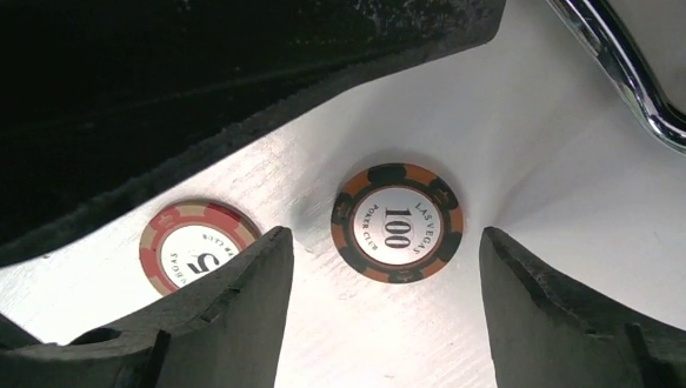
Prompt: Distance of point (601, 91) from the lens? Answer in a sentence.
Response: Relative to the camera, point (601, 91) sits at a depth of 0.132 metres.

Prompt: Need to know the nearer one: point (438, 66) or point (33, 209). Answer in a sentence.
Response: Of point (438, 66) and point (33, 209), the one in front from the camera's view is point (33, 209).

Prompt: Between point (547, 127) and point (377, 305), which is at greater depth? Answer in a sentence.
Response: Between point (547, 127) and point (377, 305), the one lying at greater depth is point (377, 305).

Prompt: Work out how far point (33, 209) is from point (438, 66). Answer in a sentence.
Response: The distance separating point (33, 209) and point (438, 66) is roughly 0.108 metres.

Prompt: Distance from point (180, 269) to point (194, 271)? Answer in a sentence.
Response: The straight-line distance between point (194, 271) and point (180, 269) is 0.005 metres.

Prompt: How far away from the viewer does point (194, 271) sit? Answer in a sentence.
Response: Point (194, 271) appears at a camera distance of 0.167 metres.

